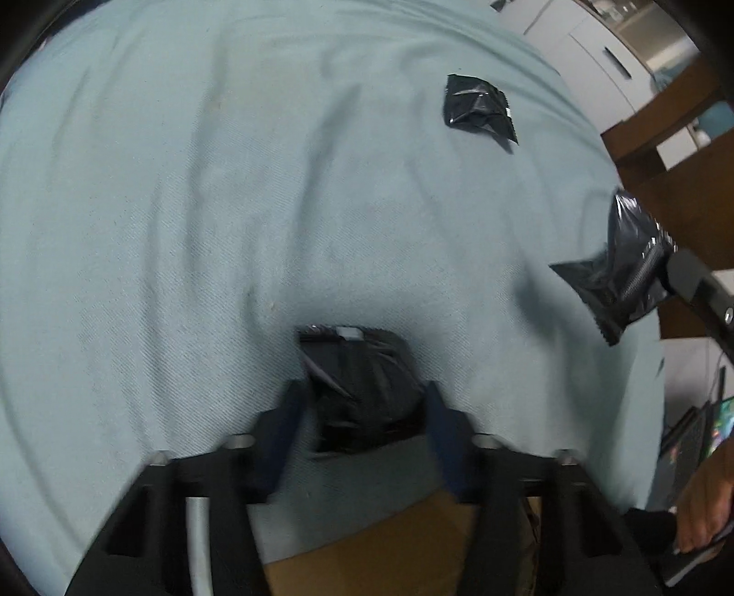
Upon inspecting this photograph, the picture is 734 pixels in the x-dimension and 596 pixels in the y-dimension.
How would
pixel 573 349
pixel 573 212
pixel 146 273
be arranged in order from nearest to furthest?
pixel 146 273 < pixel 573 349 < pixel 573 212

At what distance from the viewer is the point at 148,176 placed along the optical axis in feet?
0.35

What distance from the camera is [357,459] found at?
126 mm

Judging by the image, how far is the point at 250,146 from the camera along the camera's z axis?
0.411 feet

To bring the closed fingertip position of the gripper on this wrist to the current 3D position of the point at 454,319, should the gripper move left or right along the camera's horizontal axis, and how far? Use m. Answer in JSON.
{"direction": "right", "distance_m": 0.049}

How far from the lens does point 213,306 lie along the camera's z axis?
115mm

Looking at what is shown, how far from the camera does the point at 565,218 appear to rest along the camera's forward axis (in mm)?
192

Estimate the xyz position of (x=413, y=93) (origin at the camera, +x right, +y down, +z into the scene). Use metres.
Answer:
(0.037, -0.164, 0.162)

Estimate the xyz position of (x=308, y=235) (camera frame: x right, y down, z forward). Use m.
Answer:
(-0.027, -0.038, 0.131)

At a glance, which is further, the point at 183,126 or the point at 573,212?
the point at 573,212

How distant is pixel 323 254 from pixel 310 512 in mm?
130

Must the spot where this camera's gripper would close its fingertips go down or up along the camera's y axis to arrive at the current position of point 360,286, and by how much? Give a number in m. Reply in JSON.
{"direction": "up", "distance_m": 0.048}

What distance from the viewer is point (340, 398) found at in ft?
0.35

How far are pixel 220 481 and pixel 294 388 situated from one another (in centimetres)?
5.3

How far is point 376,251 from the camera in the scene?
0.459 ft

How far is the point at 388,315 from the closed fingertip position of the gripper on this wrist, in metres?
0.04

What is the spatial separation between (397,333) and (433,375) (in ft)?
0.10

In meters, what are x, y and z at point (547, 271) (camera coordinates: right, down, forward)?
(0.134, -0.031, 0.175)

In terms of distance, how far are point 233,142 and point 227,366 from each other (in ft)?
0.39

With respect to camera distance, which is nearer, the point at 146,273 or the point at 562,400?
the point at 146,273

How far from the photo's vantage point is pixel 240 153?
124 millimetres

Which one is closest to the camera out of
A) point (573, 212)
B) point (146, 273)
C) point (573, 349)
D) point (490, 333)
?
point (146, 273)

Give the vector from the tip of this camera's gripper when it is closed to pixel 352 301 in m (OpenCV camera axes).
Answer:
(-0.005, -0.041, 0.003)

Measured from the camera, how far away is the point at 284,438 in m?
0.09

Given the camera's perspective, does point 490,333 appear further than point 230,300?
Yes

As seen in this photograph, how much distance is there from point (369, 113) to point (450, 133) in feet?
0.20

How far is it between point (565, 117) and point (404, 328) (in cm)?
38.1
